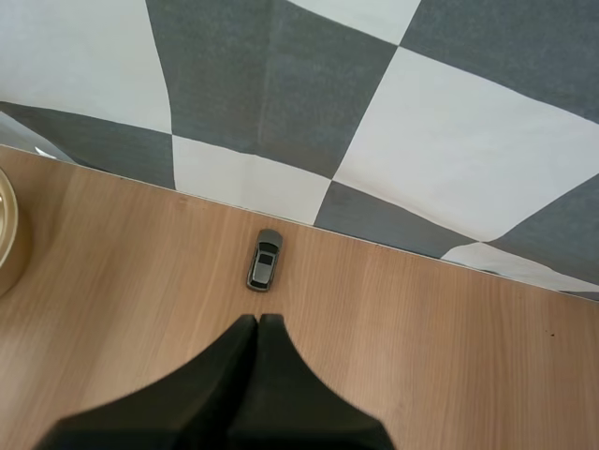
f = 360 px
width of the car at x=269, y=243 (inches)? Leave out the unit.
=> 0.9
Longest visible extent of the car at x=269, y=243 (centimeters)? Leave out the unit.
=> 6.7
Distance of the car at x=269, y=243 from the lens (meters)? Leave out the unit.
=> 0.383
